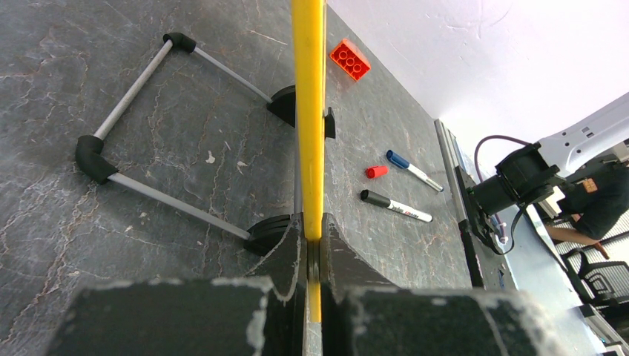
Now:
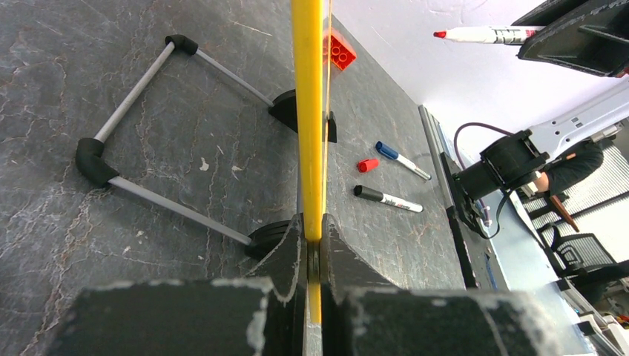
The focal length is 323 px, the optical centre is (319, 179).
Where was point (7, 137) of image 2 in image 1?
[28, 118]
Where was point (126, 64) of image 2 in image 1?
[144, 62]
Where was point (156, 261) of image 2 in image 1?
[156, 242]
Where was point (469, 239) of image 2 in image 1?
[481, 254]
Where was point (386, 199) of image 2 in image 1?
[393, 205]
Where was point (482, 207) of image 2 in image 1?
[498, 223]
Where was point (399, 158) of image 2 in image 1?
[410, 167]
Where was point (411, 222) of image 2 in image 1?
[419, 231]
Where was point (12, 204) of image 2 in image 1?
[27, 177]
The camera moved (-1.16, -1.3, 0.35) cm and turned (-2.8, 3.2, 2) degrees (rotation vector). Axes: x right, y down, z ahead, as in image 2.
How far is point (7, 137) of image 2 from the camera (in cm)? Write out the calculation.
Match in image 1: (28, 118)
Lens distortion: small
Corrected for the turn = (28, 118) rotated by (2.8, -3.2, -2) degrees = (-12, 109)
Disparity in y = 109 − 137 = -28 px
Pixels from centre = 109 − 179 = -70 px
Depth = (focal length × move down − pixels from centre × move ahead) ÷ disparity = (323 × (-1.3) − (-70) × 0.35) ÷ (-28) = (-419.9 − (-24.5)) ÷ (-28) = -395.4 ÷ (-28) = 14.1 cm
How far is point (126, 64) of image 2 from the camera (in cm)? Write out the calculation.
Match in image 1: (144, 62)
Lens distortion: small
Corrected for the turn = (144, 62) rotated by (2.8, -3.2, -2) degrees = (112, 46)
Disparity in y = 46 − 64 = -18 px
Pixels from centre = 46 − 179 = -133 px
Depth = (focal length × move down − pixels from centre × move ahead) ÷ disparity = (323 × (-1.3) − (-133) × 0.35) ÷ (-18) = (-419.9 − (-46.55)) ÷ (-18) = -373.35 ÷ (-18) = 20.7 cm
